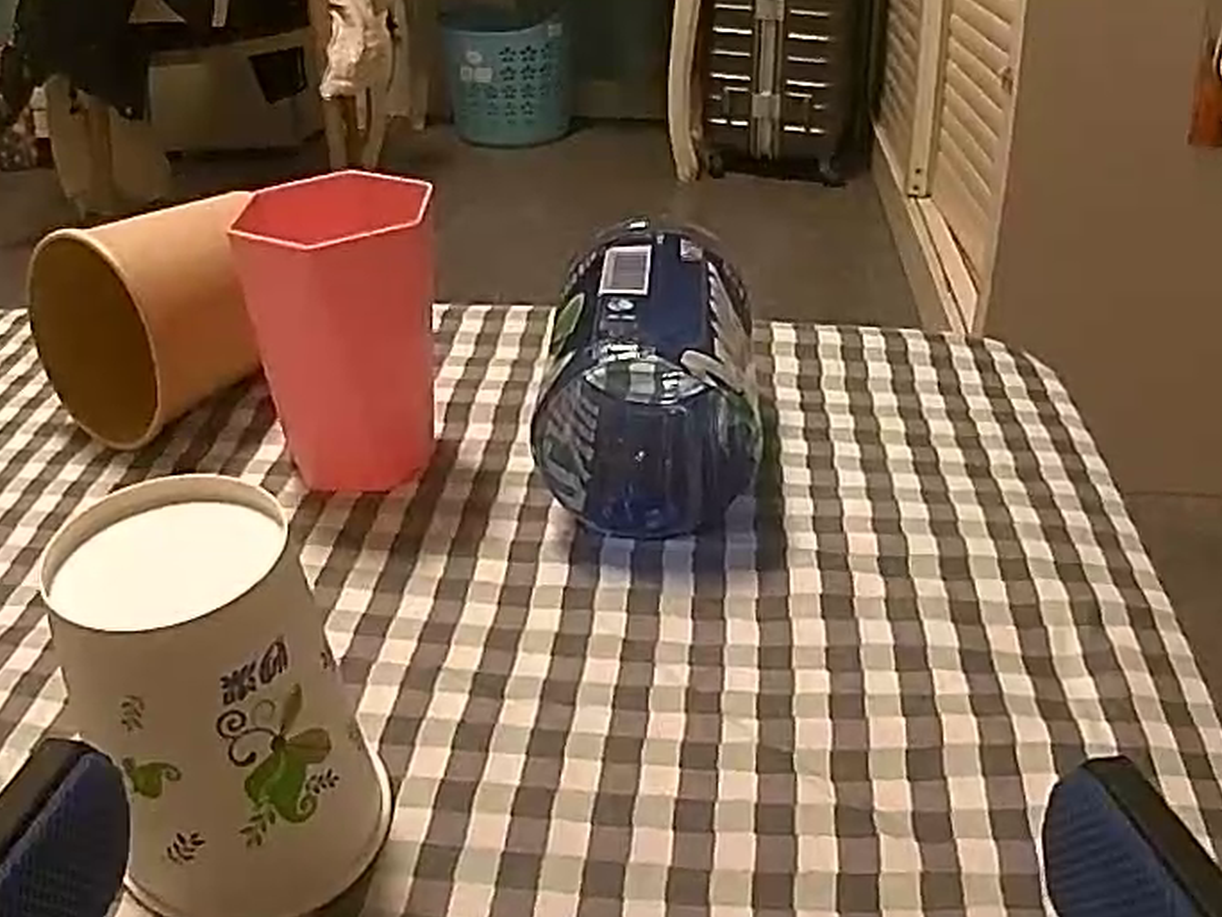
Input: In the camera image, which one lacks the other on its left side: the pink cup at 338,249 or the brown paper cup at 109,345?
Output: the brown paper cup
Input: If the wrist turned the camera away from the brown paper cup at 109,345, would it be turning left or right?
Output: right
